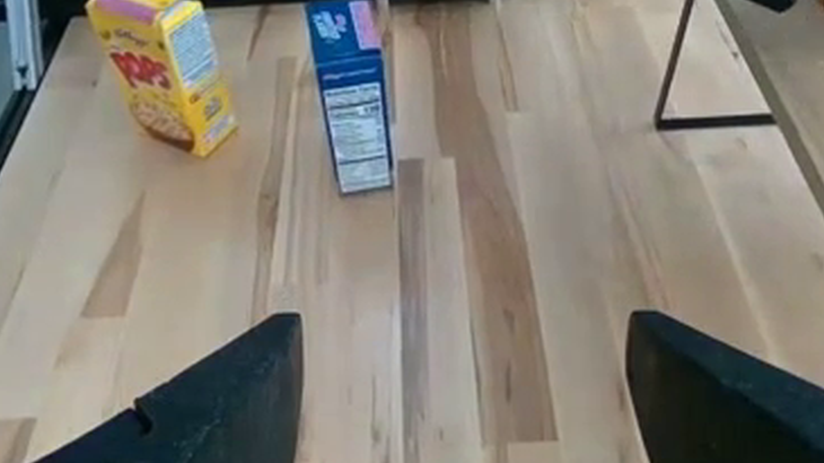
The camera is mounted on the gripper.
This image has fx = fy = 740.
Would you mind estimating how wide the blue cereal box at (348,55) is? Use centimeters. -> About 4.1 centimeters.
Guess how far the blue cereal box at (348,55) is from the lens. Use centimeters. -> Looks like 45.7 centimeters.
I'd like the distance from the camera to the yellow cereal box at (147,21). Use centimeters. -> It's about 49.0 centimeters away.
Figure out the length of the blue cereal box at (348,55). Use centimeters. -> 13.5 centimeters, roughly.
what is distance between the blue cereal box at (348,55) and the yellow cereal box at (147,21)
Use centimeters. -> Around 14.5 centimeters.
